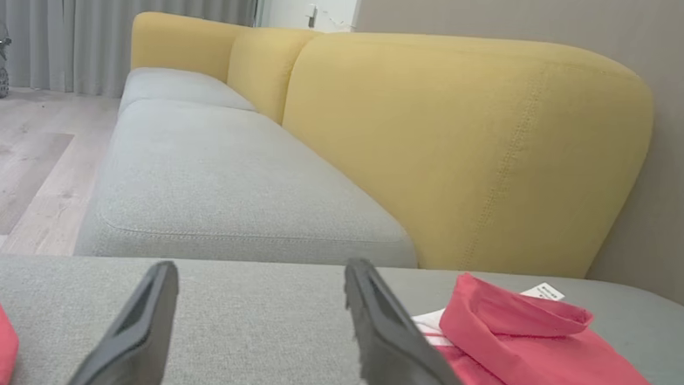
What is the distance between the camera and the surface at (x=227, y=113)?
Roughly 137 cm
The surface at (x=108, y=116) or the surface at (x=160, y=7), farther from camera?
The surface at (x=160, y=7)
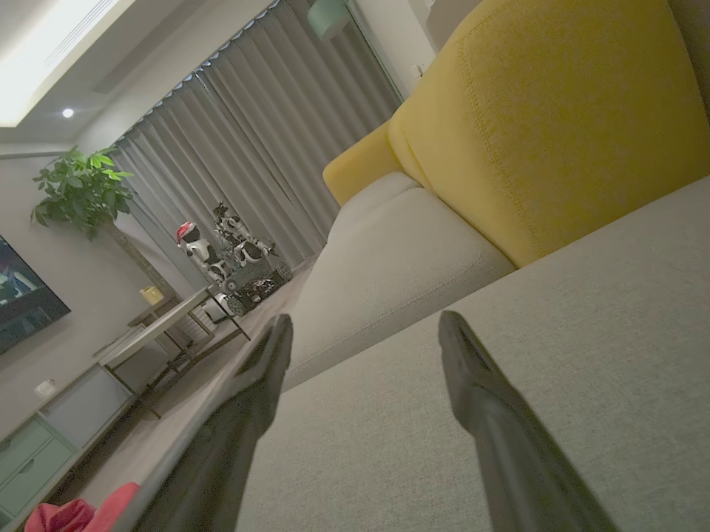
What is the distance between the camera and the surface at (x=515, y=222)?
Roughly 58 cm
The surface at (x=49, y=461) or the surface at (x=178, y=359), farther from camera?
The surface at (x=178, y=359)
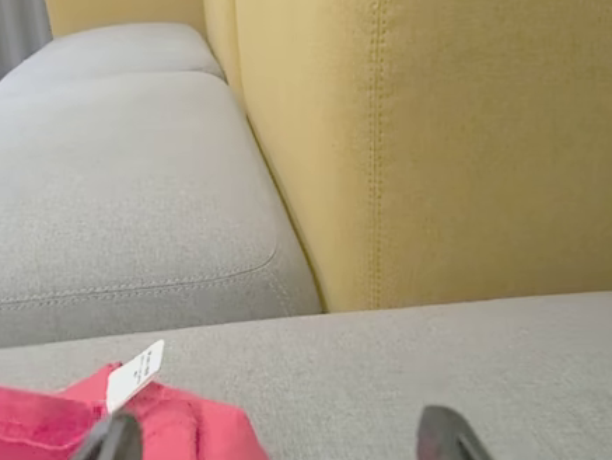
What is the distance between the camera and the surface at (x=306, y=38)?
Roughly 65 cm
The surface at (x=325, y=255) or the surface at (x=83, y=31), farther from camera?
The surface at (x=83, y=31)
